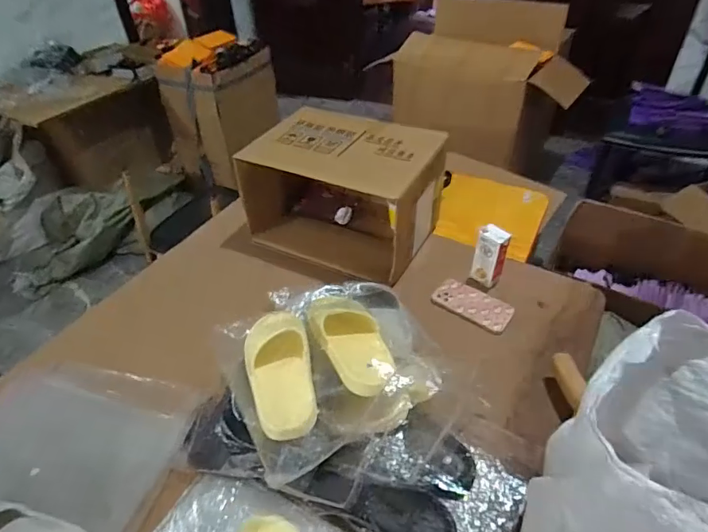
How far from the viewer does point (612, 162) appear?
2.03 m

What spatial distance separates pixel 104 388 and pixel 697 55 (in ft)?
7.68

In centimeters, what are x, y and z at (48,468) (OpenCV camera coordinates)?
(-47.8, 31.8, 71.0)

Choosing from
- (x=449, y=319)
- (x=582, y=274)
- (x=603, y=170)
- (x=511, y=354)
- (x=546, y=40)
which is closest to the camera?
(x=511, y=354)

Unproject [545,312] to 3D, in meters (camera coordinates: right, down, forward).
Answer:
(0.390, 0.095, 0.922)

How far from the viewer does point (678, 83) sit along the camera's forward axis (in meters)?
1.91

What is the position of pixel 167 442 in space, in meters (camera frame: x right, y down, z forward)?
(-0.301, 0.285, 0.731)

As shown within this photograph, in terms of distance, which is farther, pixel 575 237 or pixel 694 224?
pixel 694 224

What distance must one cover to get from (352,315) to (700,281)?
1.04 m

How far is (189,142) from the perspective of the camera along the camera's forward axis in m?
2.04

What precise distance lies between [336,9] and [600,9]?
1346 millimetres

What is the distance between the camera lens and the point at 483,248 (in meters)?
0.91

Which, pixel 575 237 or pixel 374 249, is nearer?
pixel 374 249

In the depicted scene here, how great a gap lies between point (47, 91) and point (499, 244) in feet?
6.36

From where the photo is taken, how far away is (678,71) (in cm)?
190.1

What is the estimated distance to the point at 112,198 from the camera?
1.85 m

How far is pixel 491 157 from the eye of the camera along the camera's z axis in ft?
7.08

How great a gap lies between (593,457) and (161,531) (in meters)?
0.59

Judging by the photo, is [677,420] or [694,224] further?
[694,224]

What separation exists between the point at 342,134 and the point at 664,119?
1.36m

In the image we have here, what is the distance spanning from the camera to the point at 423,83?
6.773ft

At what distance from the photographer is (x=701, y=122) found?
1629 mm

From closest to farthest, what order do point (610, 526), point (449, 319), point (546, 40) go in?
point (610, 526) → point (449, 319) → point (546, 40)
